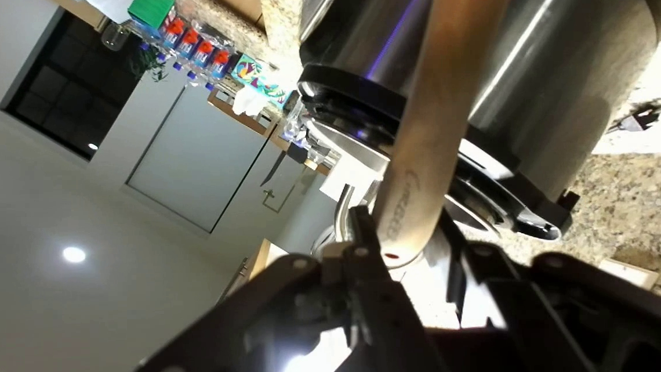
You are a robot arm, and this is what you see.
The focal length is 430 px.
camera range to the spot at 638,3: 27 cm
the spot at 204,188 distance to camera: 516 cm
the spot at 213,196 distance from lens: 518 cm
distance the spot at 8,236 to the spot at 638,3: 547 cm
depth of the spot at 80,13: 448 cm
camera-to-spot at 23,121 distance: 488 cm
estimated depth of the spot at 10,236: 439 cm
